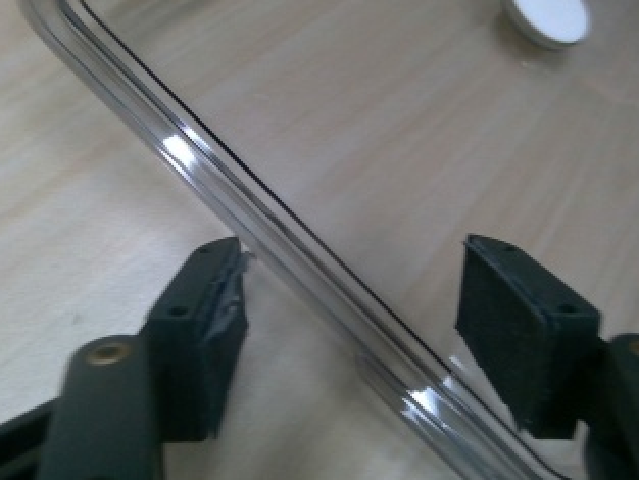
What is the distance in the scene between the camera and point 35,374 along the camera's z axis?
95 mm

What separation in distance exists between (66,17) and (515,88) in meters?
0.153

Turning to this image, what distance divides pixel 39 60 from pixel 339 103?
88 millimetres

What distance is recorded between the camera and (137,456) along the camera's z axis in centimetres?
4.7

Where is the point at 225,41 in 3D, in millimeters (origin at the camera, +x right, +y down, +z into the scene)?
(-30, -63, 141)

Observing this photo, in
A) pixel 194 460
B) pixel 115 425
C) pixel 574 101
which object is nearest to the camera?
pixel 115 425

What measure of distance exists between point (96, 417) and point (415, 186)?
0.361ft

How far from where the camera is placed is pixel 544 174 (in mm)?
154

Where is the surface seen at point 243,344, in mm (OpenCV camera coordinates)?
(-19, 26, 108)

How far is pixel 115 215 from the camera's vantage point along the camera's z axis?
0.368ft

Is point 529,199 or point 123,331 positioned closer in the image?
point 123,331

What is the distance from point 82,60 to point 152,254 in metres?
0.063

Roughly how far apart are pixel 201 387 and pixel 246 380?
4.0 centimetres

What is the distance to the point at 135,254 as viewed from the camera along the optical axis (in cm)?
11.0

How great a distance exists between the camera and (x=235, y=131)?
0.130 m

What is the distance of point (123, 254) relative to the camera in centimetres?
10.9

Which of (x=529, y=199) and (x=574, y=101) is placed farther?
(x=574, y=101)

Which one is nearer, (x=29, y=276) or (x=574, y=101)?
(x=29, y=276)

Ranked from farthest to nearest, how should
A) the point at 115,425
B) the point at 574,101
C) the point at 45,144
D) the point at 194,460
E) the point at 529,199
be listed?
the point at 574,101 → the point at 529,199 → the point at 45,144 → the point at 194,460 → the point at 115,425

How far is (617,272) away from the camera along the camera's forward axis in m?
0.147

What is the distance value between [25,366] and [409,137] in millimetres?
122

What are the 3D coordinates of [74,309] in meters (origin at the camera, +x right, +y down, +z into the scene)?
(-0.057, 0.016, 0.102)

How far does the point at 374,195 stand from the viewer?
13.4cm
